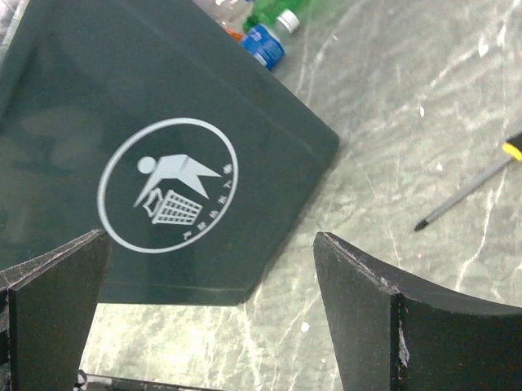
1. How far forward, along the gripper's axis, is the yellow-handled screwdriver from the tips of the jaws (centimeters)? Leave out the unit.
13.0
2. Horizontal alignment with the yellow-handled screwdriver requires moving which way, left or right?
right
